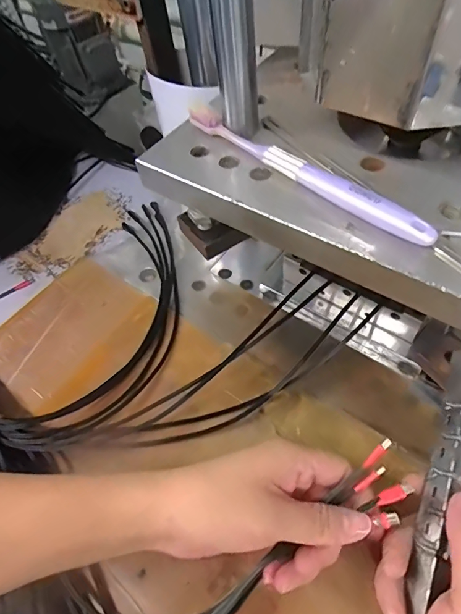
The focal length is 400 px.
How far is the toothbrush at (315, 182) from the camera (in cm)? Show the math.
Edges: (189, 115), (436, 241)
True size across the line of sight ≈ 16.6 cm
Size in pixels = √((436 - 189)² + (241 - 115)²) = 277 px
Depth = focal length × true size / size in pixels = 400 × 16.6 / 277 = 24.0 cm
